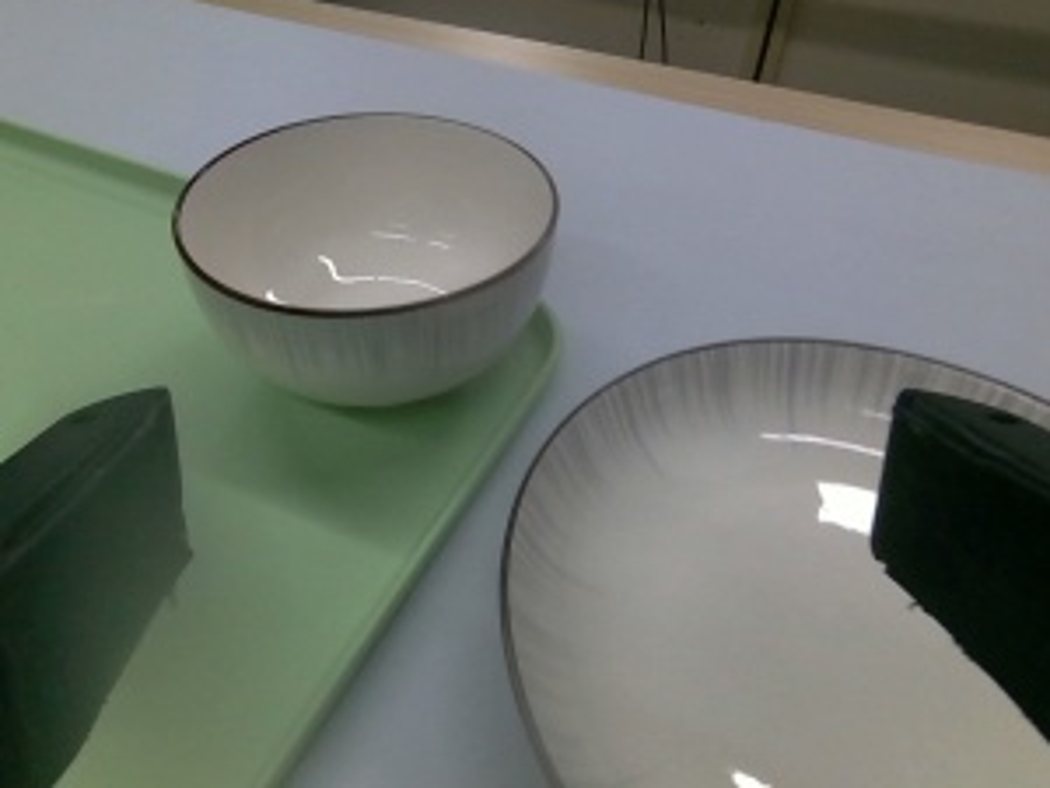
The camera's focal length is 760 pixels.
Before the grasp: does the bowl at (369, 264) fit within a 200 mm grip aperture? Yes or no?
Yes

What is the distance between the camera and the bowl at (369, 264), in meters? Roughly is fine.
0.29 m, roughly.

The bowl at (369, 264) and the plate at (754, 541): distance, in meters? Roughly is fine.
Straight line: 0.16 m.

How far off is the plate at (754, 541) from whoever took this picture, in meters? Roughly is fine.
0.21 m.

